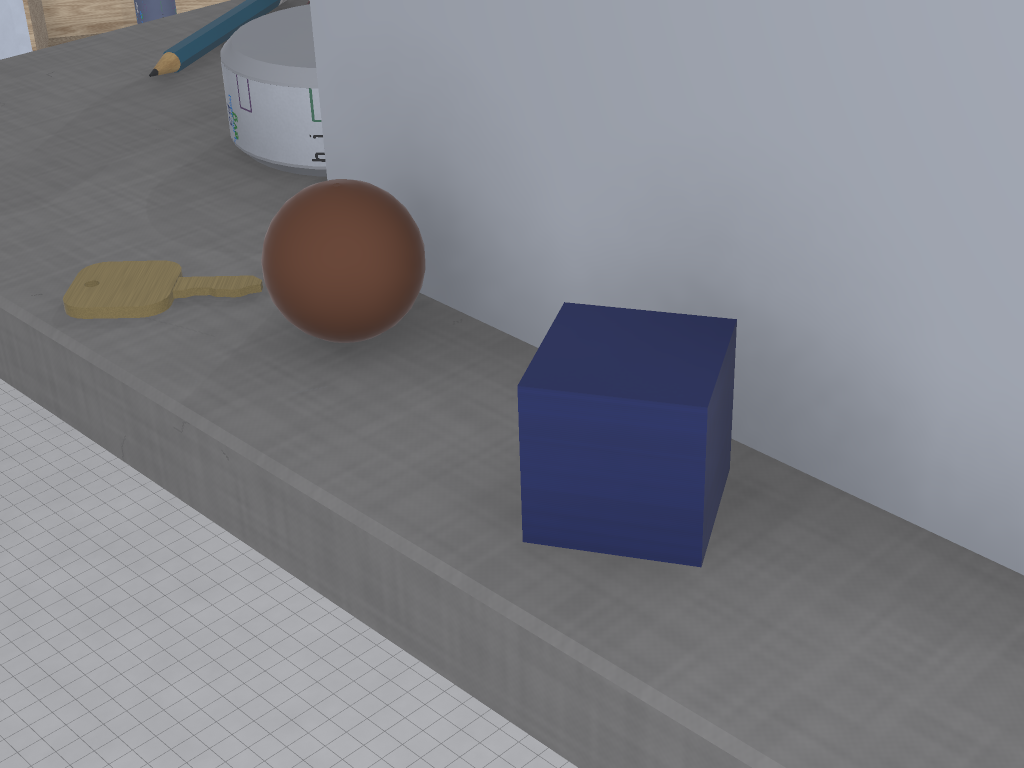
the key near (144, 289) distance from lens ... 39.3 centimeters
the ball near (343, 260) distance from lens ... 34.5 centimeters
the spot at pixel (366, 357) distance from lens ... 36.3 centimeters
the cube near (627, 432) distance from lens ... 27.5 centimeters
